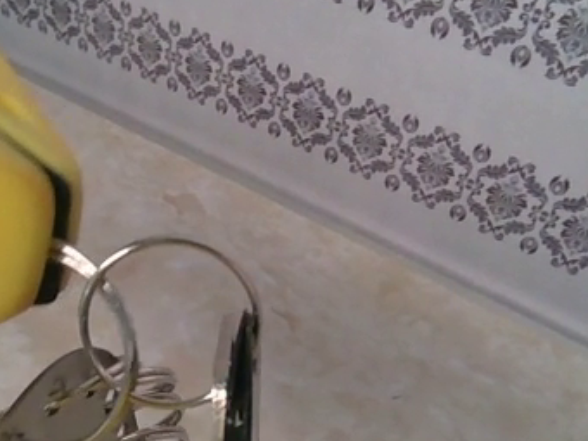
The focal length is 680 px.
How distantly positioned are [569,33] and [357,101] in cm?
16.6

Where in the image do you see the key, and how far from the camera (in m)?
(236, 424), 0.059 m

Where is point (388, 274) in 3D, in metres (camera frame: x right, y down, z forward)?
(0.075, 0.044, 0.560)

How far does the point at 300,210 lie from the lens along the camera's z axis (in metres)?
0.635

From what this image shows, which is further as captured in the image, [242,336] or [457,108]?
[457,108]

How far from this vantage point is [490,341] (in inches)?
20.31

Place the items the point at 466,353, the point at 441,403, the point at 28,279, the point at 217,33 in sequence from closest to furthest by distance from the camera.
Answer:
1. the point at 28,279
2. the point at 441,403
3. the point at 466,353
4. the point at 217,33

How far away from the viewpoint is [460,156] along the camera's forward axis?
54.5 cm

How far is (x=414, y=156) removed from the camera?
22.28 inches

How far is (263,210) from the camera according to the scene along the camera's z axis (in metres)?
0.603

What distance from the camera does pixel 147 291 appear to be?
504mm

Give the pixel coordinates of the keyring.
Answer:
(170, 303)

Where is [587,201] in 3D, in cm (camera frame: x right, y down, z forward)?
(20.8, -1.2, 50.9)

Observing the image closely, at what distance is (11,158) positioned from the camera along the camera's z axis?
0.061 m

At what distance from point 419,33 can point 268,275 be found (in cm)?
21.0

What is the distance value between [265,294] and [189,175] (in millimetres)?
165

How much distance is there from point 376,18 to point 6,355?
1.186 feet

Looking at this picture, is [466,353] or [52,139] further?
[466,353]

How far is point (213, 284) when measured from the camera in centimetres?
52.1
